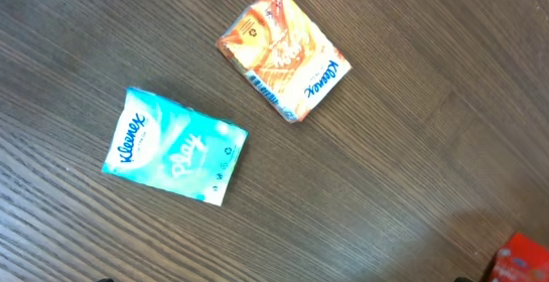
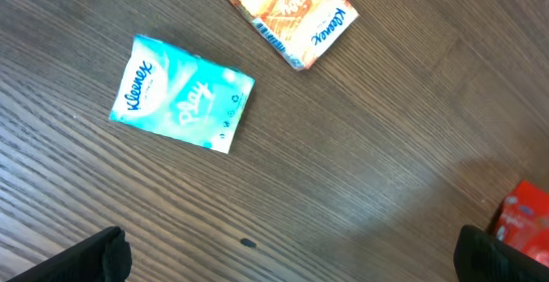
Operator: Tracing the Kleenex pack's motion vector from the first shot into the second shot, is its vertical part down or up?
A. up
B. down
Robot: A. up
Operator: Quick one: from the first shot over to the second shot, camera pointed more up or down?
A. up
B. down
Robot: B. down
